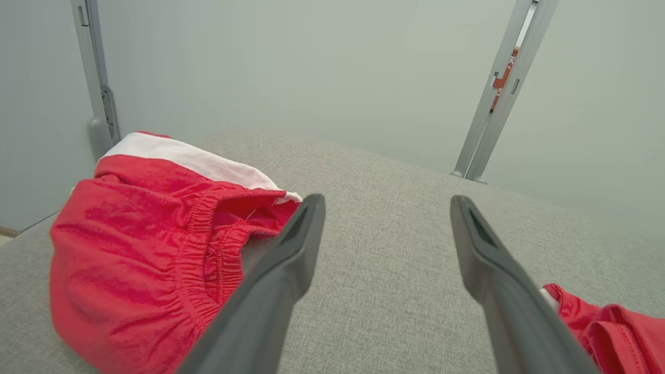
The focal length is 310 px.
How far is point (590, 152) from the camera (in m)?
0.774
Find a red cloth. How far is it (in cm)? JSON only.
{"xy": [157, 222], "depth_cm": 22.8}
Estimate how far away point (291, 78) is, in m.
0.788
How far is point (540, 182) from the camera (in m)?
0.830
